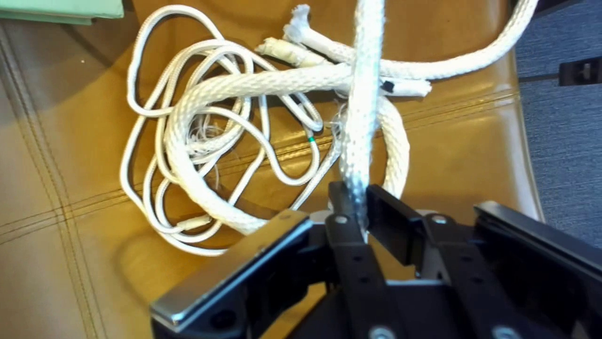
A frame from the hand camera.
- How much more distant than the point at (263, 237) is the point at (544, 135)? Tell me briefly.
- In this image, the point at (544, 135) is behind the point at (263, 237) by roughly 893 mm.
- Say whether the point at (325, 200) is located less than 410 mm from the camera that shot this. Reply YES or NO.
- YES
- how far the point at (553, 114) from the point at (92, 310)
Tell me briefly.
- The straight-line distance between the point at (553, 114) and the point at (92, 310) is 1185 mm.
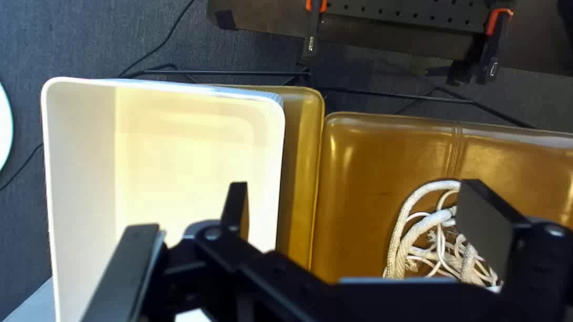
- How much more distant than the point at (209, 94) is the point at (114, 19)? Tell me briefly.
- In this image, the point at (114, 19) is behind the point at (209, 94) by roughly 779 mm.
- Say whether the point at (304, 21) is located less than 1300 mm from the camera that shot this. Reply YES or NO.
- YES
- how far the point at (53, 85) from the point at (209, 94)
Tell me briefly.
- The straight-line distance between the point at (53, 85) and the point at (209, 94) is 182 mm.
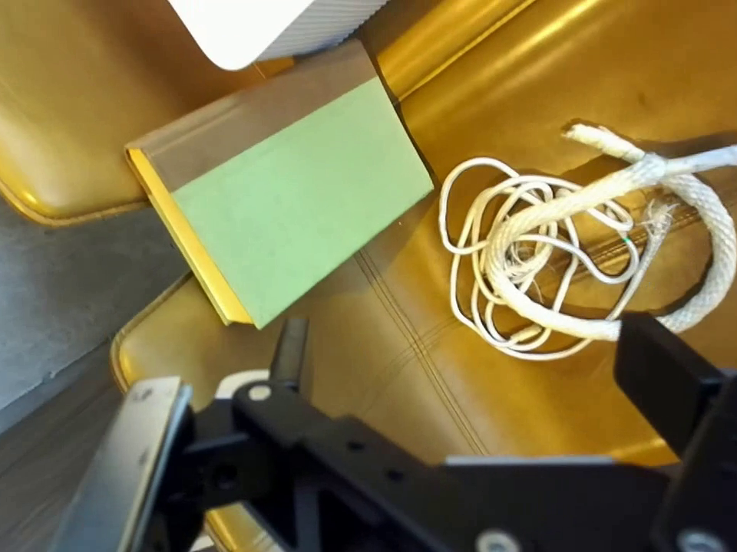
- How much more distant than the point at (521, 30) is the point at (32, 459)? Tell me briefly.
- In this image, the point at (32, 459) is behind the point at (521, 30) by roughly 695 mm.
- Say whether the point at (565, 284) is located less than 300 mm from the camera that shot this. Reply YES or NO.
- NO
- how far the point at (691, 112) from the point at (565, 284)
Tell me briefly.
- The straight-line distance between the point at (691, 112) and the point at (565, 284) is 173 mm.
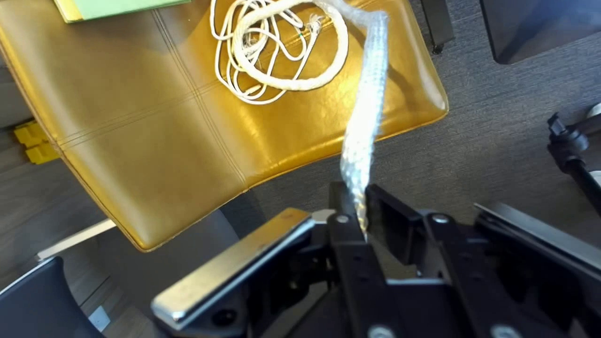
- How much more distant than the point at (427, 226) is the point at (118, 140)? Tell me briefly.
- In this image, the point at (118, 140) is behind the point at (427, 226) by roughly 364 mm.
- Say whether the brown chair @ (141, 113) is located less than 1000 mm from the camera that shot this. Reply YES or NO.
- YES
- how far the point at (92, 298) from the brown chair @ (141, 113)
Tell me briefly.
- The straight-line distance between the point at (92, 298) and the brown chair @ (141, 113) is 1168 mm.
